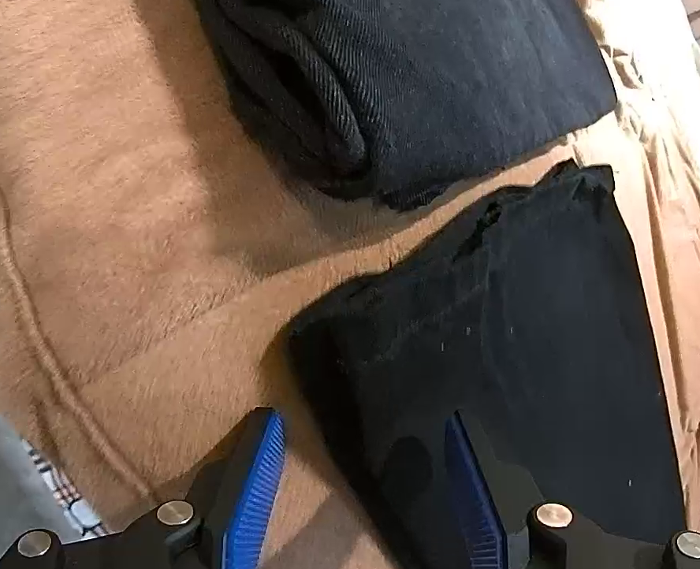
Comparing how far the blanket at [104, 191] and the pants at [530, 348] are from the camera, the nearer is the blanket.
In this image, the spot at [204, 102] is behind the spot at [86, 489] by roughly 1.0 in.
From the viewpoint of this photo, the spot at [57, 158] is 3.8 in away.
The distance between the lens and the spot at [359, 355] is 5.2 in.
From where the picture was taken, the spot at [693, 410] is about 18.2 in away.
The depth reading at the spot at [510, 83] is 6.9 in.
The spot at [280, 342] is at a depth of 4.9 in.
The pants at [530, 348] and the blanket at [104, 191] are 6.4 in apart.
